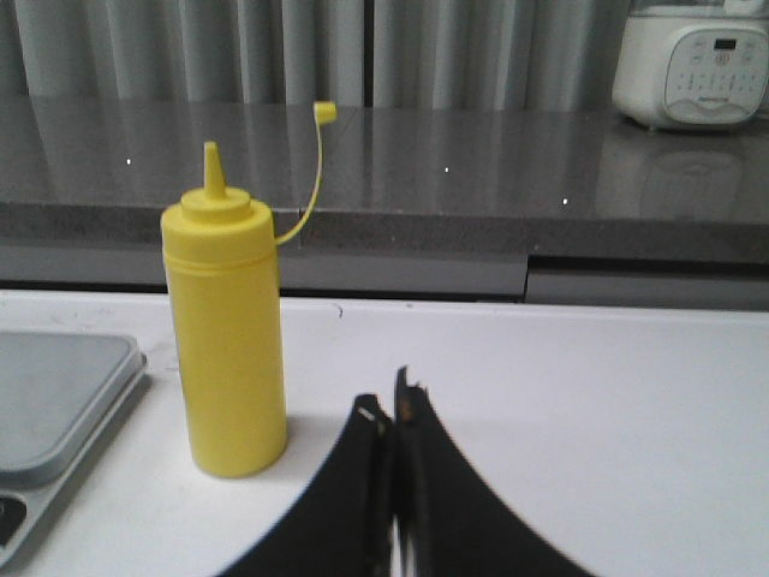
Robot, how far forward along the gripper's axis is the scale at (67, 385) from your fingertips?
For the fingertips to be even with the scale at (67, 385), the arm must advance 25.1 centimeters.
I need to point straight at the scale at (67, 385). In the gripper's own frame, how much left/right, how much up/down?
To line the gripper up with the scale at (67, 385) in its own frame, it should move 21.6 centimeters left and 14.0 centimeters down.
